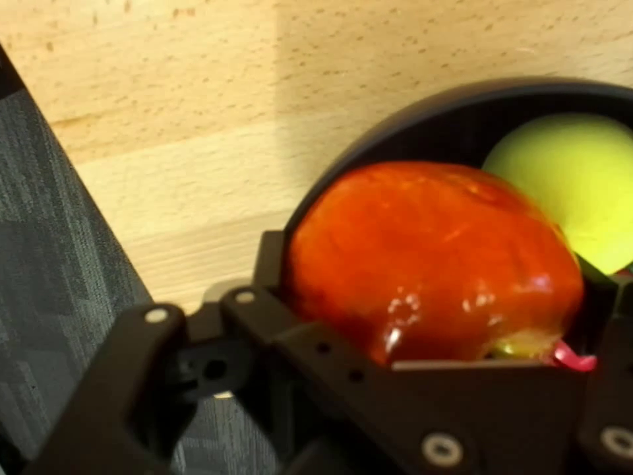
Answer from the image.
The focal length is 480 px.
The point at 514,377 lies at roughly 9.0 centimeters from the camera.
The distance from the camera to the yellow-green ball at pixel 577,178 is 14.2 centimeters.
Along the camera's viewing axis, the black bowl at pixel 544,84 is 12.6 centimeters out.
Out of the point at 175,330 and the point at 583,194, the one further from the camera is the point at 583,194.
